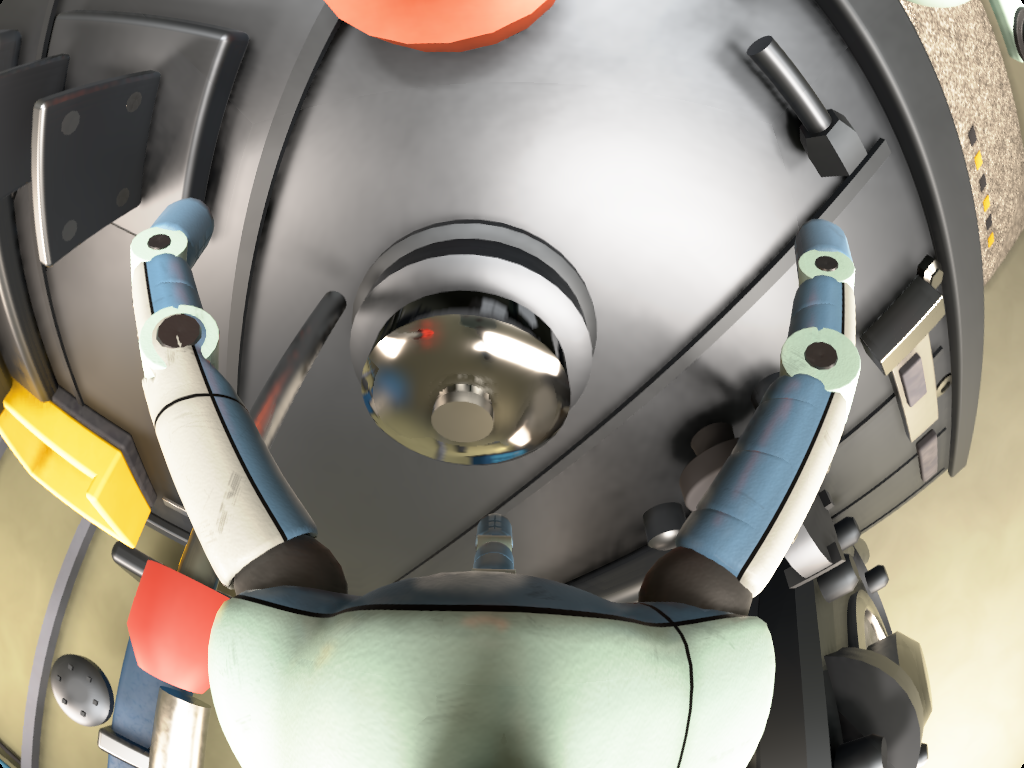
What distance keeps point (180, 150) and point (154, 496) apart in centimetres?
87.1

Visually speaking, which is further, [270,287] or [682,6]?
[270,287]

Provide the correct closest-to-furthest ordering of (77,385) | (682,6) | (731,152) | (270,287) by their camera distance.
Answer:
(682,6) < (731,152) < (270,287) < (77,385)

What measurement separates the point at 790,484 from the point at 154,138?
398 millimetres

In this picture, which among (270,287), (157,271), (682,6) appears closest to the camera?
(157,271)

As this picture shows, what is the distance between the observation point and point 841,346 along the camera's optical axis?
56mm

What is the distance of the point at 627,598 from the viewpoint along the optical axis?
0.624m

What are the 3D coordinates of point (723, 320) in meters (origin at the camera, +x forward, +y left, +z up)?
(0.313, -0.194, 0.058)

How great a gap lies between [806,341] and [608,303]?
0.265 metres

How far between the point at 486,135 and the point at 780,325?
331 millimetres

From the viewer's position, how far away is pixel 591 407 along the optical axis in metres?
0.406

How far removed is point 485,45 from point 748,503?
0.272m

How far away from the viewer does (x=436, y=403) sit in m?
0.263

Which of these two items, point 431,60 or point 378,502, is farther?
point 378,502

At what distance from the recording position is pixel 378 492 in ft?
1.741

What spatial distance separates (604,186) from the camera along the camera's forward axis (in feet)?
0.818

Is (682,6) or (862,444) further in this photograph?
(862,444)

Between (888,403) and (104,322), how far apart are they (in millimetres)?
1152

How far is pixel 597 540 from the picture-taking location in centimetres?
64.5

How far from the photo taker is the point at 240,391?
0.390m

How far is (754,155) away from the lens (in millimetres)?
219

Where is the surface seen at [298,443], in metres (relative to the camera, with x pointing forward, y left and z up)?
(0.455, 0.285, -0.079)

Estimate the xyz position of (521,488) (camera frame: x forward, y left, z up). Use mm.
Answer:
(503, -13, -140)
